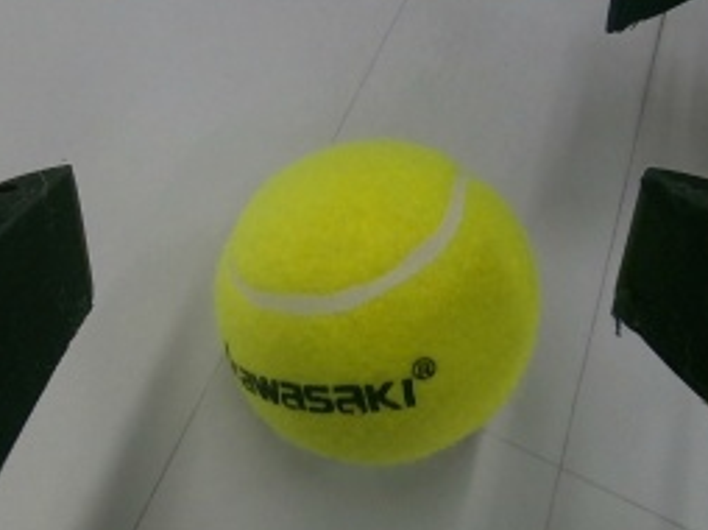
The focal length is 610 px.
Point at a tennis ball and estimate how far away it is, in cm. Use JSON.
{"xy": [377, 294], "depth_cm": 10.0}
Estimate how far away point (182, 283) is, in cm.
15.9
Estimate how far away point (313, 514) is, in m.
0.14
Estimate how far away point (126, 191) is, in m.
0.17
